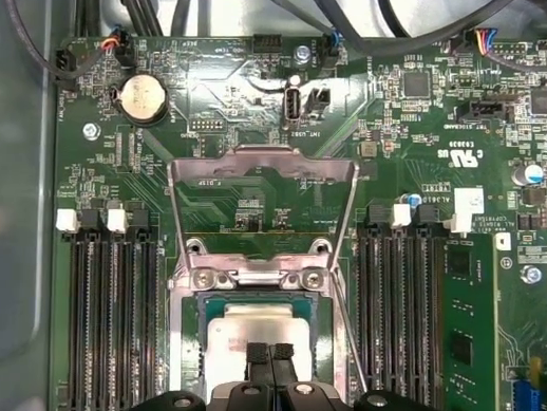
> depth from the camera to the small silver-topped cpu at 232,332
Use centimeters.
Somewhere near 17.0 centimeters.
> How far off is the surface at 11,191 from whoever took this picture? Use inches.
Approximately 5.9 inches.
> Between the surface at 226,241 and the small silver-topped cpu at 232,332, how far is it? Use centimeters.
Approximately 3.8 centimeters.
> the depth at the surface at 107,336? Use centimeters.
The depth is 17.4 centimeters.
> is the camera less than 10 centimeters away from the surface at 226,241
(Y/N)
N
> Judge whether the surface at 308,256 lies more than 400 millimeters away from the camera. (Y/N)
N
